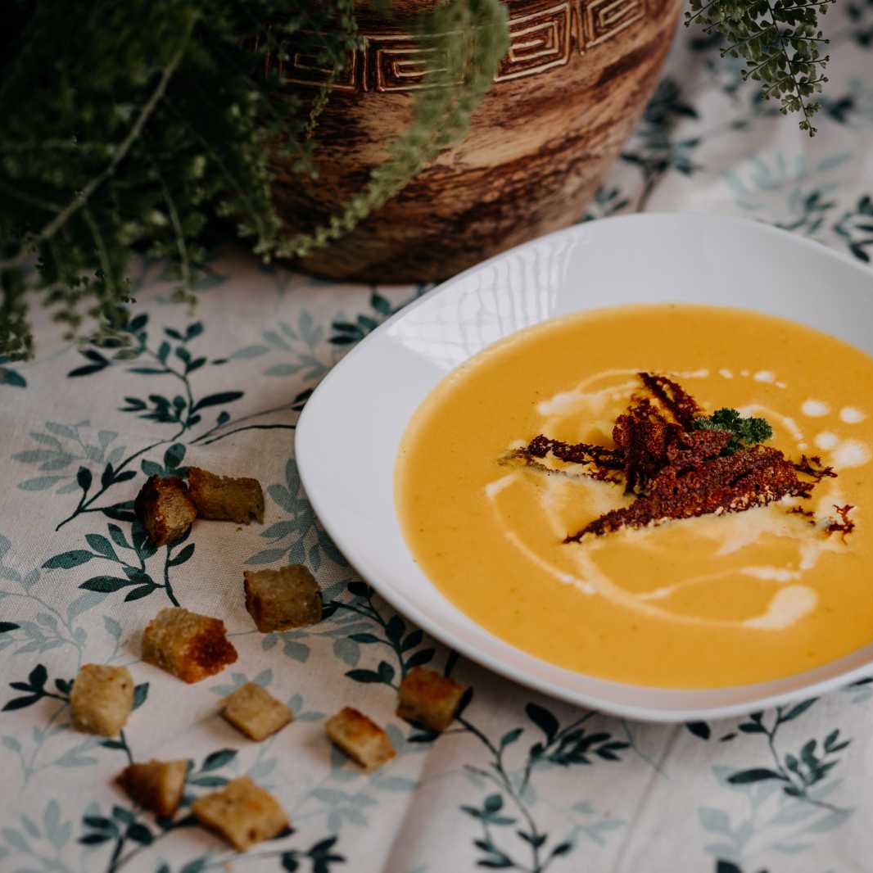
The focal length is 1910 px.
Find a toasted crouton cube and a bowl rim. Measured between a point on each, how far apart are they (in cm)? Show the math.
Toasted crouton cube: pixel (187, 644), depth: about 55.4 cm
Bowl rim: pixel (676, 713), depth: about 51.0 cm
Offset in the image plane: about 13.9 cm
Depth offset = 55.4 - 51.0 = 4.4 cm
Straight-line distance = sqrt(offset in the image plane^2 + depth offset^2) = sqrt(13.9^2 + 4.4^2) = 14.6 cm
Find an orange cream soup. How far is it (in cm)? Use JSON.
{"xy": [684, 564], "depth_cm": 56.9}
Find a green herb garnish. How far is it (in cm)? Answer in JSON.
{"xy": [737, 429], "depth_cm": 60.5}
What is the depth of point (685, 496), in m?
0.584
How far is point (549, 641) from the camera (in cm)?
54.6
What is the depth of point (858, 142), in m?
0.808
